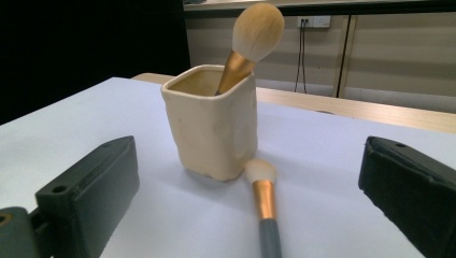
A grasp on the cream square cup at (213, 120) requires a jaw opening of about 3.7 inches.
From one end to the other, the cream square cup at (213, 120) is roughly 5.3 inches.
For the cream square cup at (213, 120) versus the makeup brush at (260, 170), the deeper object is the makeup brush.
